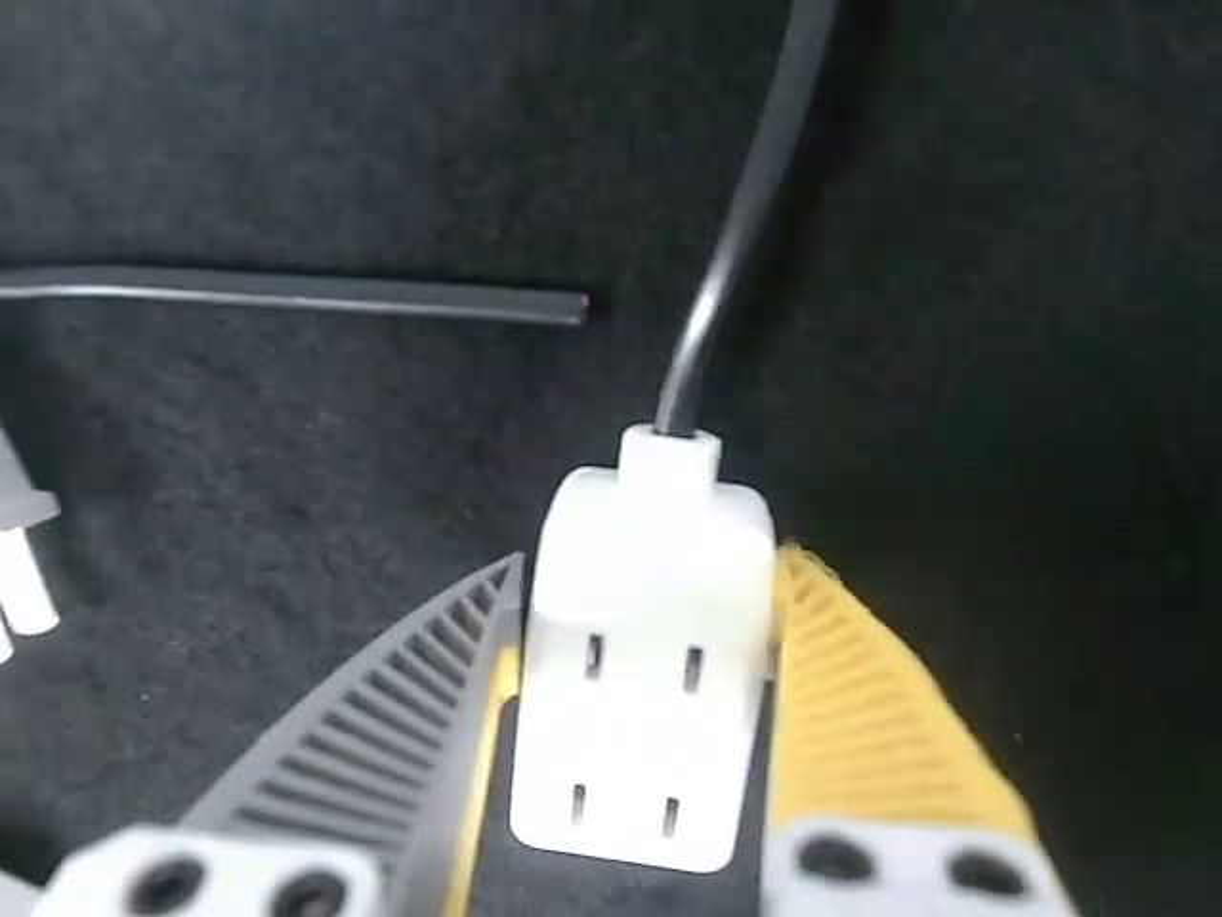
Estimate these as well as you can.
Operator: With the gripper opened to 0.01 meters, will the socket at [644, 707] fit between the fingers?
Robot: no
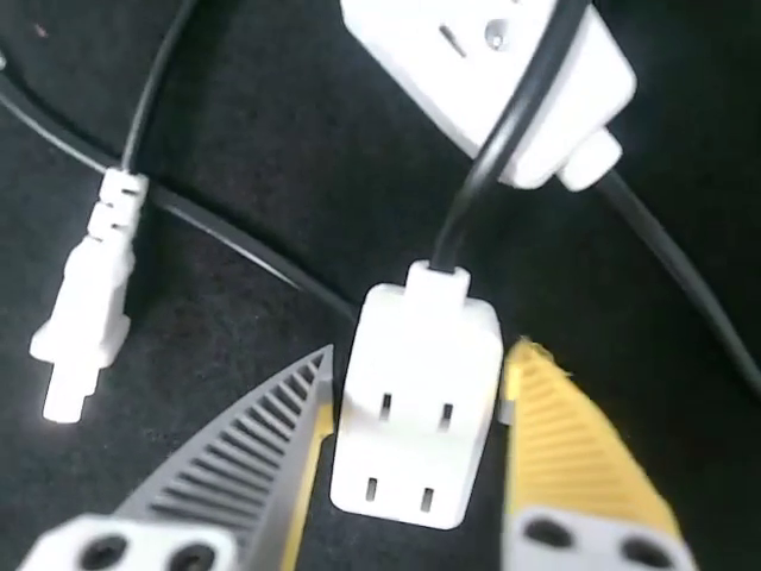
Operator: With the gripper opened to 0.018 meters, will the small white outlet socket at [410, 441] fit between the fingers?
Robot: no
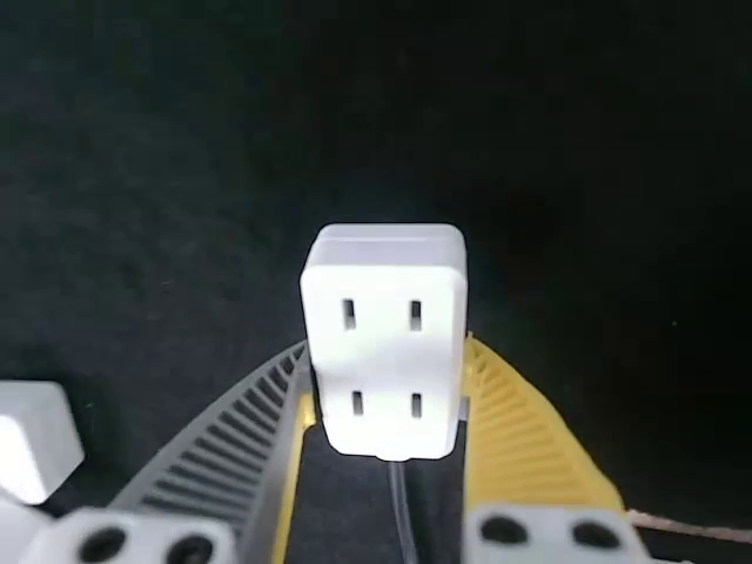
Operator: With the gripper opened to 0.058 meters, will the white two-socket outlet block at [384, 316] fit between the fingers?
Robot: yes
